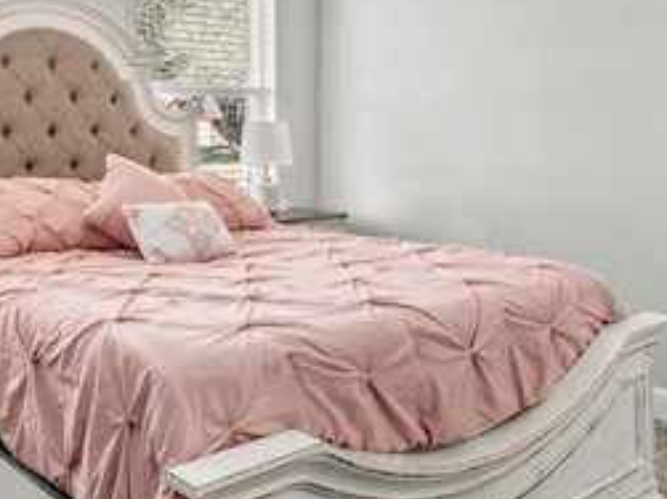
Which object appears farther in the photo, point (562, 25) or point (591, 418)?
point (562, 25)

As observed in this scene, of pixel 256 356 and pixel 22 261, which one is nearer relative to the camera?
pixel 256 356

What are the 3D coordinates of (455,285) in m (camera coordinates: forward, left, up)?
(2.12, -0.29, -0.08)

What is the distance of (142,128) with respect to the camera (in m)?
3.61

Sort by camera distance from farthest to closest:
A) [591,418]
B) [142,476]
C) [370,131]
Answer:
[370,131] → [591,418] → [142,476]

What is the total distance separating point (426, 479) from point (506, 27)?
2511mm

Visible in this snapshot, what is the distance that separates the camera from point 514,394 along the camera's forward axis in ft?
6.76

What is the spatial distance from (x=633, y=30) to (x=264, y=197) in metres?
1.85

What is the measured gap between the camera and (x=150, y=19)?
12.6 ft

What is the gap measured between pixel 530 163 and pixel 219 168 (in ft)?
5.09

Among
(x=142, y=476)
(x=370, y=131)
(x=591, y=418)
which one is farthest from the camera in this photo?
(x=370, y=131)

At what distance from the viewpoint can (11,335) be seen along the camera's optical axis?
1.92 meters

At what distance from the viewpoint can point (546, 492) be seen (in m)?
2.18

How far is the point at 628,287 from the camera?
355 cm

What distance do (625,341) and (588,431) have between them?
265mm

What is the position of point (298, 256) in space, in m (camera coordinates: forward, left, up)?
(2.65, 0.12, -0.01)

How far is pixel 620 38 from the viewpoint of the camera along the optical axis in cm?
341

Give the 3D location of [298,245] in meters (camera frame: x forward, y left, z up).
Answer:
(2.86, 0.13, 0.02)

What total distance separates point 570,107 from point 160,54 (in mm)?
1890

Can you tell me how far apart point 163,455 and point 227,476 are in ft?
0.43

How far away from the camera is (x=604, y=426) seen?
2.37 meters

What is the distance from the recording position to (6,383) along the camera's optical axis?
1.90m
